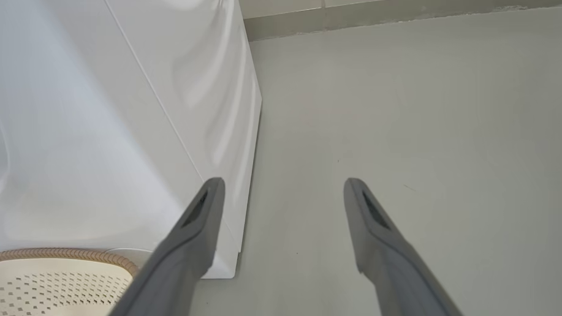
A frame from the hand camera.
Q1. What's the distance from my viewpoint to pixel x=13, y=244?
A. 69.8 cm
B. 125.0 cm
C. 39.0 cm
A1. C

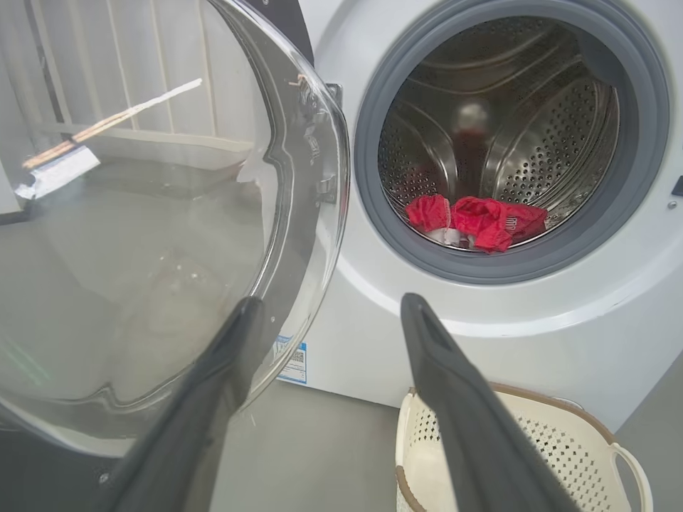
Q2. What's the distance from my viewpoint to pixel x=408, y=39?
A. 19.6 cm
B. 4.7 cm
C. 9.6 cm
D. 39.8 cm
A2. D

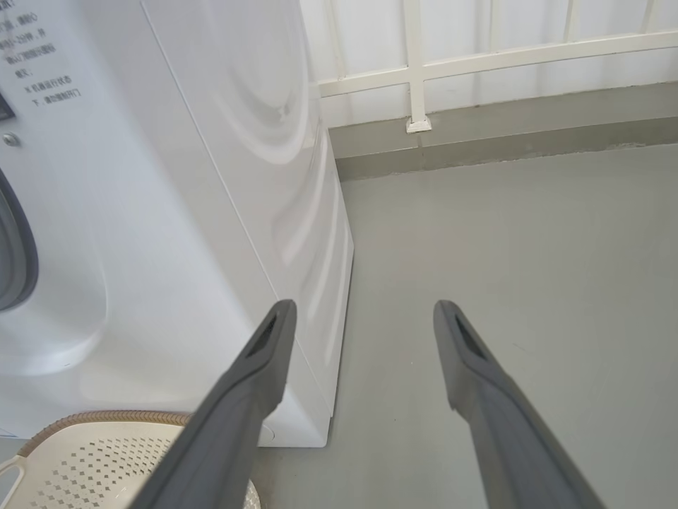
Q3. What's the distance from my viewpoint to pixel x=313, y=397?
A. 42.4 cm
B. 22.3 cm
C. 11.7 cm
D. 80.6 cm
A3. A

